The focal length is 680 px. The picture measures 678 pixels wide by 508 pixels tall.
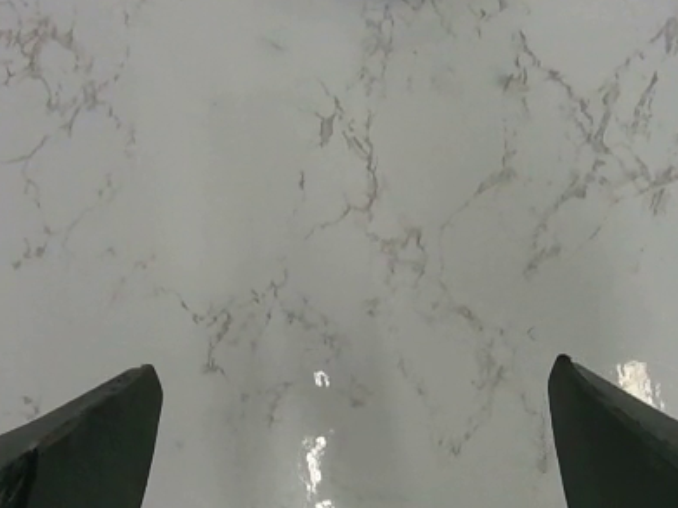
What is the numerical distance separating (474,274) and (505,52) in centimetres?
8.6

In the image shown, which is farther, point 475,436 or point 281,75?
point 281,75

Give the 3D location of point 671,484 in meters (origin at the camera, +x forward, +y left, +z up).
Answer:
(0.087, -0.045, -0.031)

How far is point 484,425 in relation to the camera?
0.784 ft

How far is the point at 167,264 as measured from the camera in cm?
25.7

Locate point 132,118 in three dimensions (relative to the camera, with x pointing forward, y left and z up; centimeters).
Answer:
(26.7, 7.9, 5.2)

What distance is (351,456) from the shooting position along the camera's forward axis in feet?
0.789

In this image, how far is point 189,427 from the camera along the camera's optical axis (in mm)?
246

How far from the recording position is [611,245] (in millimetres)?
246

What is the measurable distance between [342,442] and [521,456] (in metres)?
0.064

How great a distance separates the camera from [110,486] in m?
0.120

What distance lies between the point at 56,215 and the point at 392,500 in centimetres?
16.5

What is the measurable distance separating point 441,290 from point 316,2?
0.122 metres

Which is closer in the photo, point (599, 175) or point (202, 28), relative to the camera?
point (599, 175)

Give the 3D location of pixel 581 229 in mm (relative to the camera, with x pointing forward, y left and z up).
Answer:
(248, -89, 9)

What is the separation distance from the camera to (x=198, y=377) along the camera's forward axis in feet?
0.818

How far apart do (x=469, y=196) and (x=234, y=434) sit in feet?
0.402

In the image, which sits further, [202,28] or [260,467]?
[202,28]

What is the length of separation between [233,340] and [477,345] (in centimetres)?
8.9

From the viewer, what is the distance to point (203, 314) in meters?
0.253

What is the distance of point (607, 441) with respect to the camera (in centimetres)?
11.1
